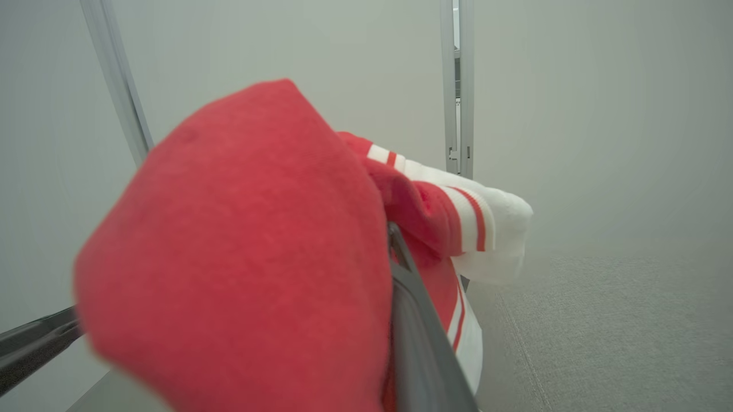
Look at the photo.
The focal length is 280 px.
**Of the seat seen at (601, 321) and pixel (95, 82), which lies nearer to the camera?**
the seat seen at (601, 321)

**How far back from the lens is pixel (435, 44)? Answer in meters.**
0.746 m

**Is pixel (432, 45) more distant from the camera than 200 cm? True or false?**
false

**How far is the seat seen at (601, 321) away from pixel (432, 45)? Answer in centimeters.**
71.6 cm

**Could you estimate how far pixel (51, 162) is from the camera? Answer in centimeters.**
61.9 cm

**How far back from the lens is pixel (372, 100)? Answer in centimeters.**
81.0 cm

